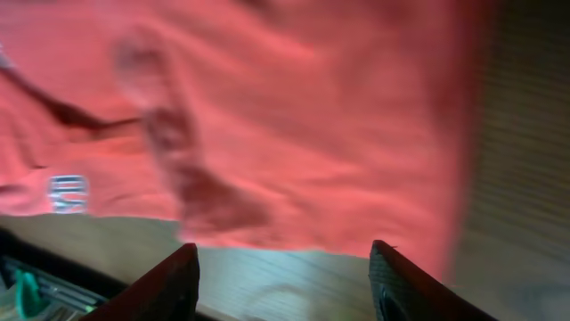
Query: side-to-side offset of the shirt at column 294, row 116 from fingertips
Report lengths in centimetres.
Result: Around 0.7 centimetres right.
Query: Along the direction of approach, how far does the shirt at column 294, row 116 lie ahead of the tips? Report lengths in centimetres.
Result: Estimated 10.1 centimetres.
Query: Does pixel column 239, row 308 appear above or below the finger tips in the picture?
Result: Pixel column 239, row 308 appears below the finger tips in the picture.
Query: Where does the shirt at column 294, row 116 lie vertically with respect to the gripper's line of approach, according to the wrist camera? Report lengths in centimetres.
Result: Just 2.1 centimetres up.
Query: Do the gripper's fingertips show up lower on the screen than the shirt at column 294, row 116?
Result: Yes.
